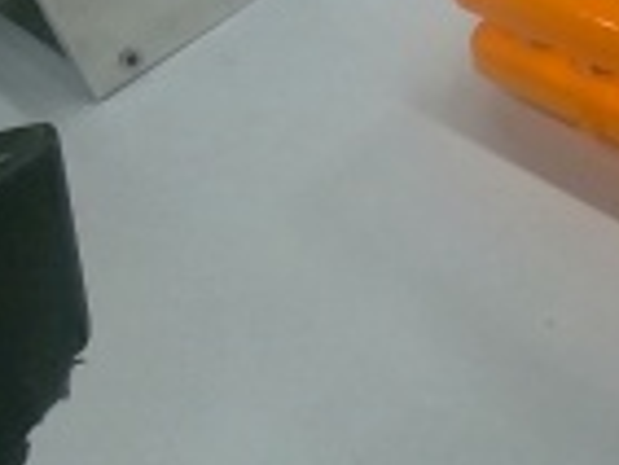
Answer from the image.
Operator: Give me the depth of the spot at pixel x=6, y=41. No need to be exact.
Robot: About 375 millimeters.
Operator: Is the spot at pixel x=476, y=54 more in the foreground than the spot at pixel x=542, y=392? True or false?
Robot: False.
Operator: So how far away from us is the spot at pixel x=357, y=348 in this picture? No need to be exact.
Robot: About 230 millimeters.
